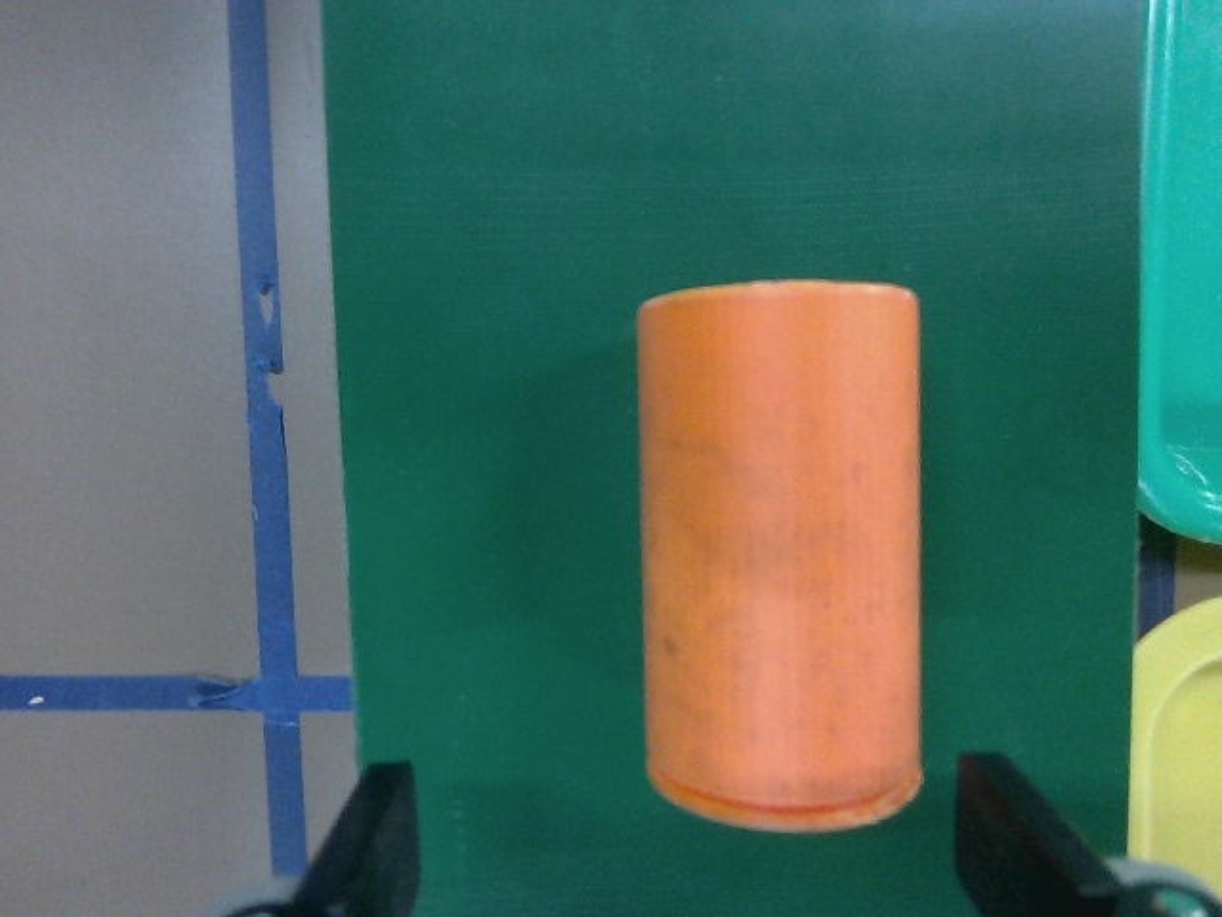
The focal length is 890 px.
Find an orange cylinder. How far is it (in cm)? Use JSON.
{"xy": [778, 386], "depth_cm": 13.3}
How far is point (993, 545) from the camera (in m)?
0.168
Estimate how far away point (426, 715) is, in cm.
17.1
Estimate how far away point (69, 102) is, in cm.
23.3
